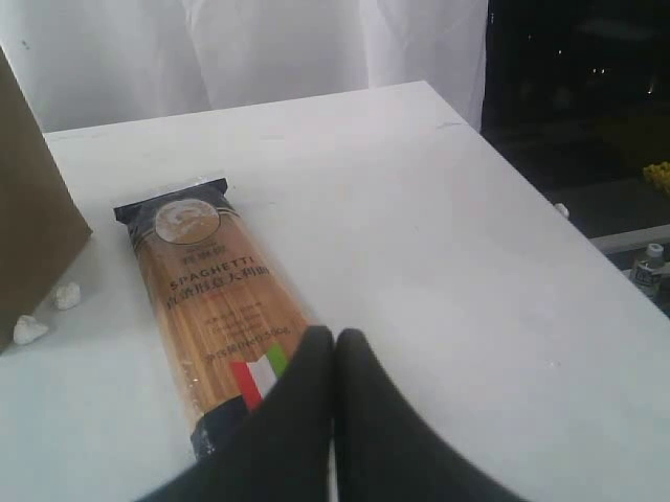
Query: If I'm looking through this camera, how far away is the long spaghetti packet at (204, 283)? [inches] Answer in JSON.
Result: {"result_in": 13.9}
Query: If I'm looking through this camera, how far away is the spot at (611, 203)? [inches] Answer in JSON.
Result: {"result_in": 71.4}
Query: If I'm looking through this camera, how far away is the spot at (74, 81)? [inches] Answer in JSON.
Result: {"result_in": 28.6}
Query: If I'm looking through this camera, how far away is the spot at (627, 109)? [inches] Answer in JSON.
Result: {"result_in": 94.8}
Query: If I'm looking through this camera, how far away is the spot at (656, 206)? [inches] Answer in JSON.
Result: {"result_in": 69.8}
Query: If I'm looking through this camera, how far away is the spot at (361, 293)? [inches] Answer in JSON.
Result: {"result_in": 14.9}
